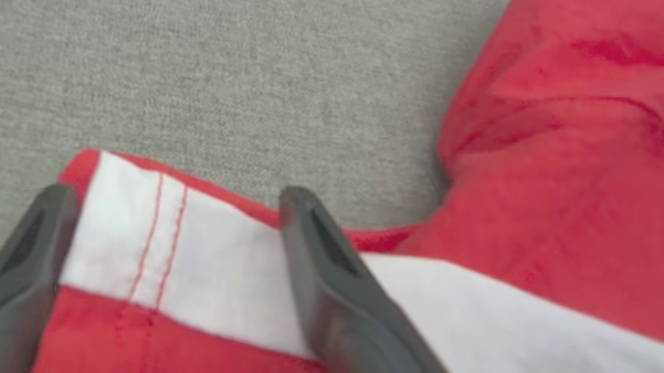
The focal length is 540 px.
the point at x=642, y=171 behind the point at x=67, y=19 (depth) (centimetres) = 2.4
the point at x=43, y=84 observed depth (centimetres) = 11.9
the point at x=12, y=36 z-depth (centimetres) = 12.3
